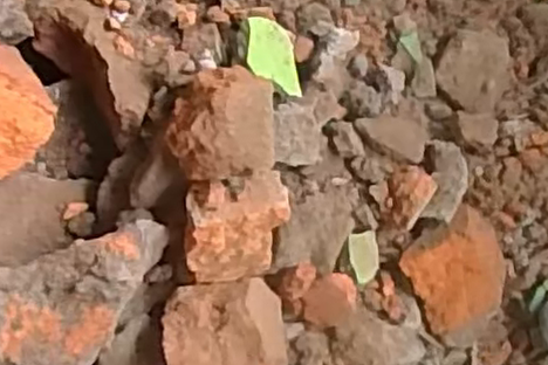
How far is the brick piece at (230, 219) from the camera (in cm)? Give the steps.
Endpoints: (236, 177), (236, 280)
Real size: about 5.7 cm
Apparent size = 280 - 177 = 103 px
Focal length: about 810 px
Depth = focal length * real size / apparent size = 810 * 5.7 / 103 = 44.8 cm
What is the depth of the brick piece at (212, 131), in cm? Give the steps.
Endpoints: (219, 67), (219, 181)
Real size: about 6.3 cm
Apparent size = 181 - 67 = 114 px
Depth = focal length * real size / apparent size = 810 * 6.3 / 114 = 44.8 cm
